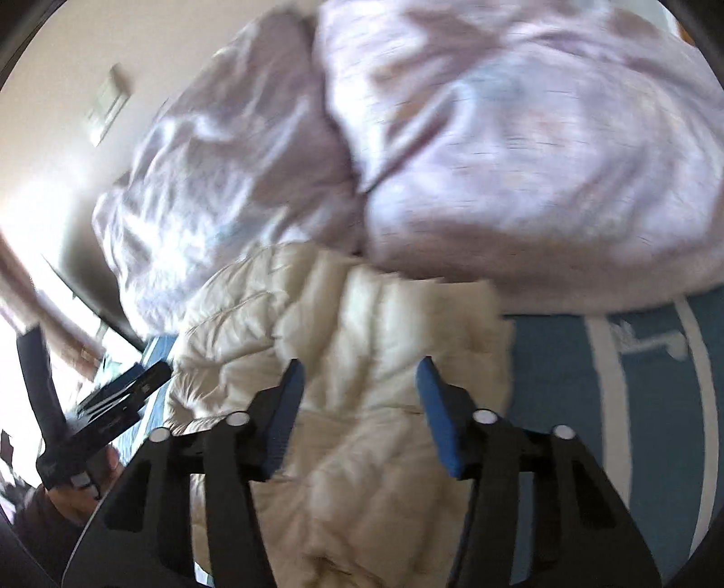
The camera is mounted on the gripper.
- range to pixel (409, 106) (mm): 163
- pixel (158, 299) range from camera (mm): 407
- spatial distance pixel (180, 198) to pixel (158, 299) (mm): 235
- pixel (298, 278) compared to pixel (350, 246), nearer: pixel (298, 278)
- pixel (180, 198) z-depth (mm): 270
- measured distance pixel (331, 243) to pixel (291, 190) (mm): 69
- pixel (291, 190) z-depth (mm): 261
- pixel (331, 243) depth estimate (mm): 288
